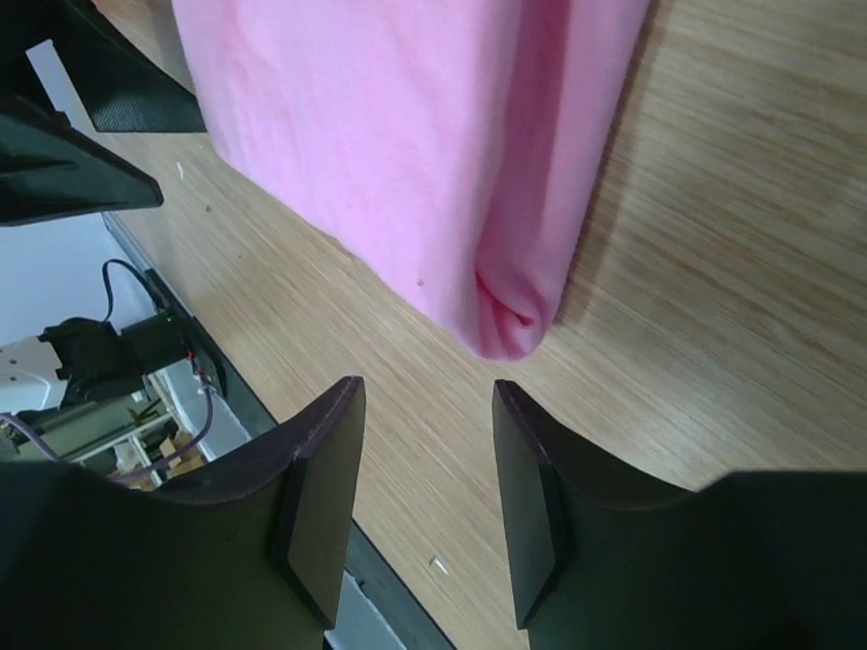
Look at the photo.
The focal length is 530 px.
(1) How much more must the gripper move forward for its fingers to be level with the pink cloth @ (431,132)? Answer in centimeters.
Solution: approximately 3.6 centimeters
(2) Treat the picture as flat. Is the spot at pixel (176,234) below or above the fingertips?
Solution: above
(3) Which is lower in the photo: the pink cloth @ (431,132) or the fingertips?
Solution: the fingertips
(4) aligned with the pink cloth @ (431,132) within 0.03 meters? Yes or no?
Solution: no
